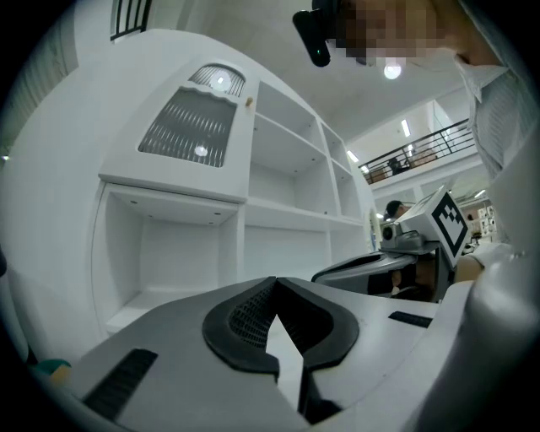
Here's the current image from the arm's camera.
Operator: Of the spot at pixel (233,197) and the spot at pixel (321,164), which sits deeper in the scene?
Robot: the spot at pixel (321,164)
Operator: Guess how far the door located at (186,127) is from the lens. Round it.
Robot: 0.22 m
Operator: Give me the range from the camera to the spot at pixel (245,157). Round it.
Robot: 0.28 m
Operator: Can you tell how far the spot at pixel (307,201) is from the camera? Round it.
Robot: 0.63 m
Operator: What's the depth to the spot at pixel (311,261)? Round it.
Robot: 0.69 m
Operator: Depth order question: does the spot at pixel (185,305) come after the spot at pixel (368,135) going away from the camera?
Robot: nope
